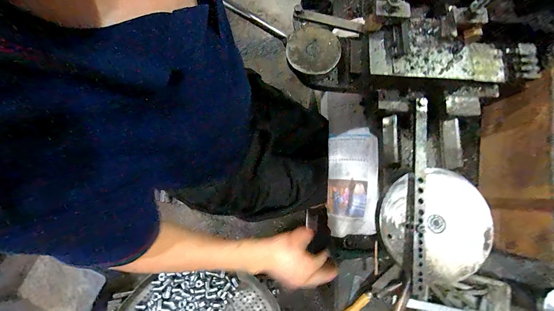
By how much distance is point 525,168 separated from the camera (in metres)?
0.472

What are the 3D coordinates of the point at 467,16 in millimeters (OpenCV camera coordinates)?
(306, -224, 383)

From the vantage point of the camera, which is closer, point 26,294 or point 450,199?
point 450,199

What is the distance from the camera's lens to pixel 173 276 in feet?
1.814

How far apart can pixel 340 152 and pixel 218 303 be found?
448 millimetres

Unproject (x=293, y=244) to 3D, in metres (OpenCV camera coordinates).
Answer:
(0.026, 0.141, 0.378)

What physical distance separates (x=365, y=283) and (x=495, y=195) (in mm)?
343

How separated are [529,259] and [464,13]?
496 millimetres

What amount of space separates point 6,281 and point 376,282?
1566mm

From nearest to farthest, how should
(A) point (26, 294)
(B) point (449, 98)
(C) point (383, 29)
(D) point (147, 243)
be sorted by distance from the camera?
1. (D) point (147, 243)
2. (C) point (383, 29)
3. (B) point (449, 98)
4. (A) point (26, 294)

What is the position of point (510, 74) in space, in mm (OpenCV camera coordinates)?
(437, -151, 445)

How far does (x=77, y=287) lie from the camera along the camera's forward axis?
1179 millimetres

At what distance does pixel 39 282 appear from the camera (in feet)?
3.700

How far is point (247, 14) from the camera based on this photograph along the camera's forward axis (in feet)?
1.538

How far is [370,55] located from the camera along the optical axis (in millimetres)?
407

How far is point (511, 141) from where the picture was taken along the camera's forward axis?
0.494 m

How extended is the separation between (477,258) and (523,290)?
0.219 metres

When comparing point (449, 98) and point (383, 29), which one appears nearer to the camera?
point (383, 29)

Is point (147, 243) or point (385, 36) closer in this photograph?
point (147, 243)

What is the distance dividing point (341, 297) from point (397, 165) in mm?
306

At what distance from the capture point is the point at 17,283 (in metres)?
1.091

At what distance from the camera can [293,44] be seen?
17.42 inches

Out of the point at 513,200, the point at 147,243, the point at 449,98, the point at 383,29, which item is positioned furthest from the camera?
the point at 513,200
